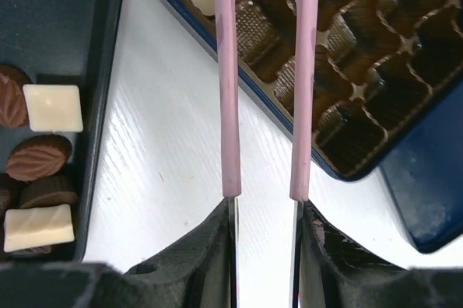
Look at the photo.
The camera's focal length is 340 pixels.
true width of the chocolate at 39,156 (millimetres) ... 24
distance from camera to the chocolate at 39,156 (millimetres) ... 199
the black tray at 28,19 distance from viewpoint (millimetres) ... 186
